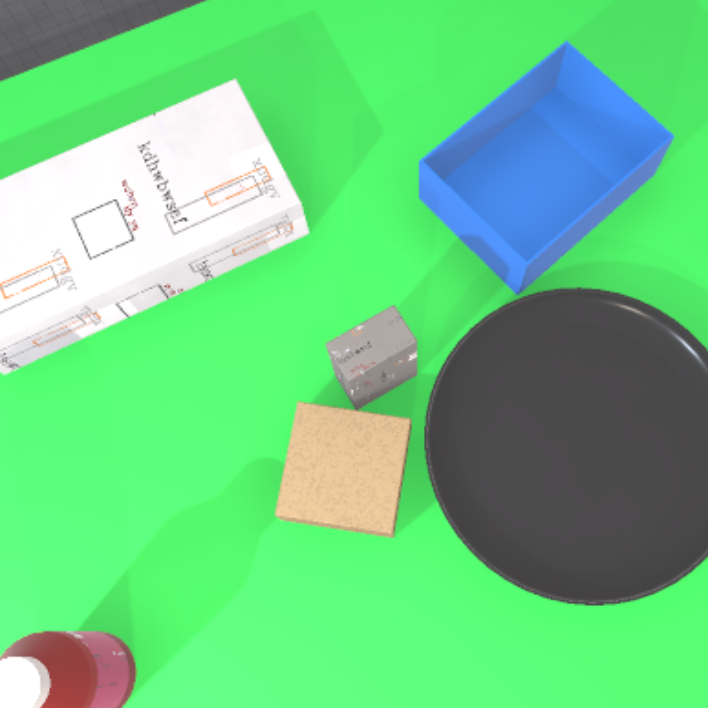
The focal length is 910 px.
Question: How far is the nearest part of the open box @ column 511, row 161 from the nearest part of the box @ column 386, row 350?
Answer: 3.5 in

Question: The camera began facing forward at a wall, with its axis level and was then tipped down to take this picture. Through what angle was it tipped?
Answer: 73 degrees

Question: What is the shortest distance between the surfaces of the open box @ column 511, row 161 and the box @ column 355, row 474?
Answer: 4.9 in

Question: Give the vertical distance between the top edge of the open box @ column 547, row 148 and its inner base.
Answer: 2.1 in

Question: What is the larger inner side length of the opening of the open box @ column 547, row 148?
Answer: 5.6 in

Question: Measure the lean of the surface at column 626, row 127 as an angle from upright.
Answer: 0 degrees

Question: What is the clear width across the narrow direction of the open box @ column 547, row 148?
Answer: 4.0 in

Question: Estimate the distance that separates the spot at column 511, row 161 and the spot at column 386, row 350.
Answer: 8.3 in

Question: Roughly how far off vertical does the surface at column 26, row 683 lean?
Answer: 90 degrees

